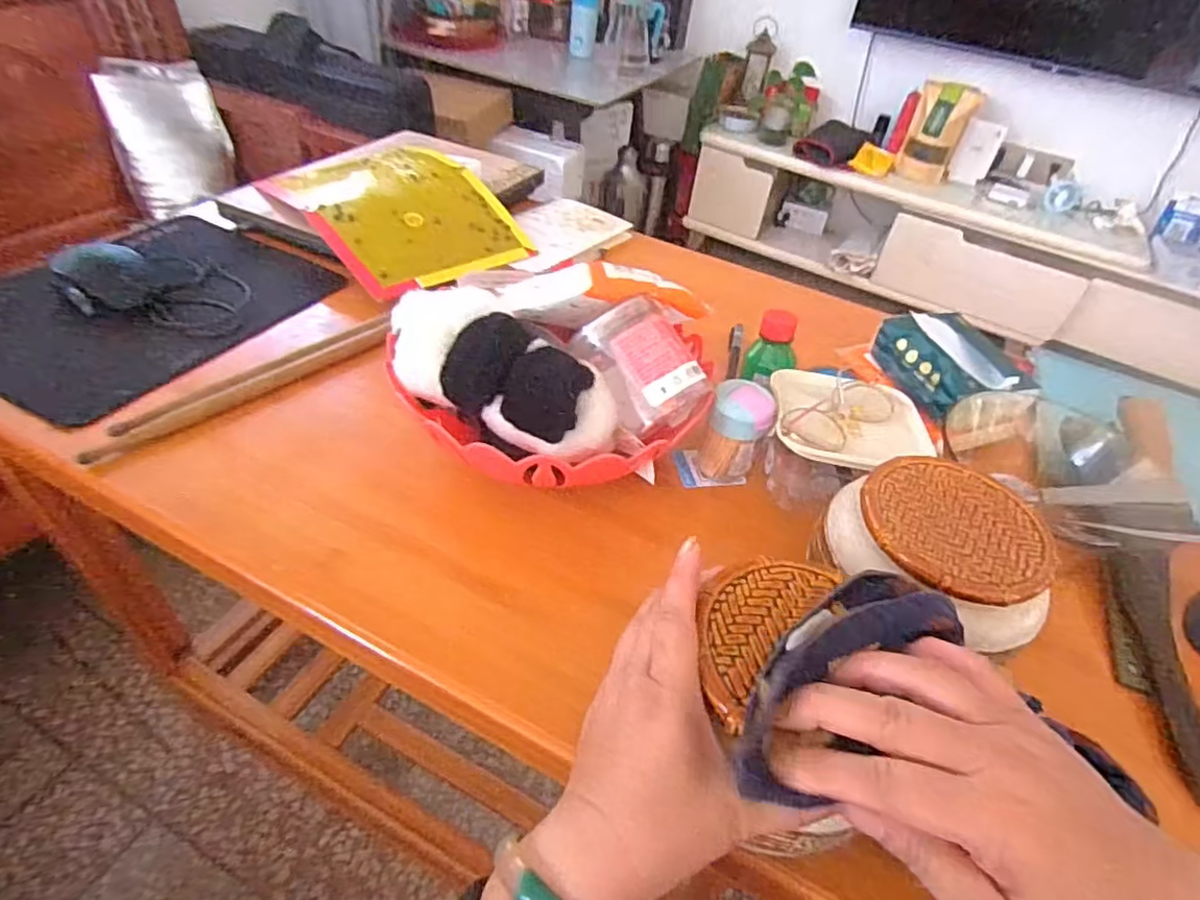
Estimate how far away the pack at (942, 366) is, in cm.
56.2
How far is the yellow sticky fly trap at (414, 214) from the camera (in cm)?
71.0
